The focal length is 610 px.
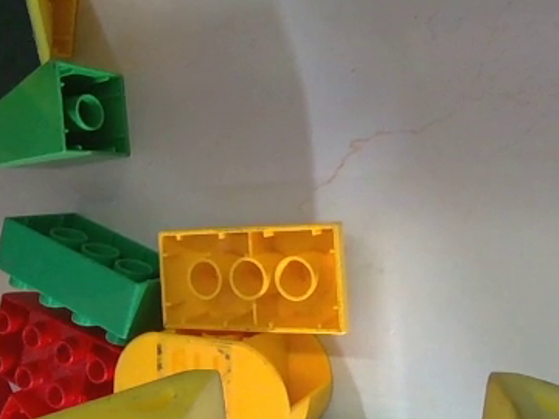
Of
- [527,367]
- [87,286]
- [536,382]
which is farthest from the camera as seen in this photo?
[87,286]

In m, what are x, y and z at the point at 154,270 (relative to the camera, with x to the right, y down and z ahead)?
(-0.043, 0.021, 0.222)

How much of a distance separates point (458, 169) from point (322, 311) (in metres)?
0.058

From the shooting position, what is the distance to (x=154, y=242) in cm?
23.4

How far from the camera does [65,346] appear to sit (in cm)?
23.0

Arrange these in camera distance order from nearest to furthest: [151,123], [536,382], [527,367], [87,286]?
[536,382], [527,367], [87,286], [151,123]

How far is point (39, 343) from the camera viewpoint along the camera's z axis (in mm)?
231

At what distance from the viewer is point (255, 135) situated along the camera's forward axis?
8.33 inches

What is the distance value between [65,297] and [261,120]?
0.088 meters

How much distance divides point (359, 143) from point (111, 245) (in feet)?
0.337

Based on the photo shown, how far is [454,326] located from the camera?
0.181 m

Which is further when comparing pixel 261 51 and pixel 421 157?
pixel 261 51

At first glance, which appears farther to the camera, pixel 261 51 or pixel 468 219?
pixel 261 51

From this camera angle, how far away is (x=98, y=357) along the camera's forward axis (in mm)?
219

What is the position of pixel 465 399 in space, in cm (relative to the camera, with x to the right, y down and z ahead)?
(5.6, 5.7, 18.1)

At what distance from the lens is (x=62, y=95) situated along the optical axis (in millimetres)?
224

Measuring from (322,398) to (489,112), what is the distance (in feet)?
0.338

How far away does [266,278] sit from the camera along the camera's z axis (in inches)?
7.35

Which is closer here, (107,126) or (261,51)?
(261,51)

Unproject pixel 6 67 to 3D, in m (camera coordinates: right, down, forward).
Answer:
(-0.083, -0.044, 0.194)

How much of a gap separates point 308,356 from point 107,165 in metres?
0.109

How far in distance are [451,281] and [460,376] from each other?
0.029 meters

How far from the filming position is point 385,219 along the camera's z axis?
0.190 metres
